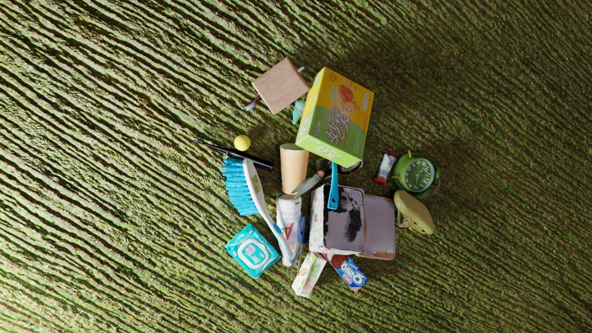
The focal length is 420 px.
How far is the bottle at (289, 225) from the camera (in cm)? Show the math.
Edges: (289, 194), (289, 266)
Actual size across the view ≈ 19.4 cm
Size in pixels = 266 - 194 = 72 px
Depth = focal length * actual size / size in pixels = 420 * 19.4 / 72 = 113.2 cm
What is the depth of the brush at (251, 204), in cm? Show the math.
Edges: (236, 159), (283, 264)
Actual size across the view ≈ 29.6 cm
Size in pixels = sqrt((283 - 236)^2 + (264 - 159)^2) = 115 px
Depth = focal length * actual size / size in pixels = 420 * 29.6 / 115 = 108.1 cm
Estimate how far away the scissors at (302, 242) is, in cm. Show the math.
Edges: (300, 215), (290, 272)
Actual size across the view ≈ 15.5 cm
Size in pixels = sqrt((300 - 290)^2 + (272 - 215)^2) = 58 px
Depth = focal length * actual size / size in pixels = 420 * 15.5 / 58 = 112.2 cm
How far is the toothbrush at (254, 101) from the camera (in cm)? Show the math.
Edges: (244, 109), (304, 68)
Actual size across the view ≈ 18.6 cm
Size in pixels = sqrt((304 - 244)^2 + (109 - 68)^2) = 73 px
Depth = focal length * actual size / size in pixels = 420 * 18.6 / 73 = 107.0 cm
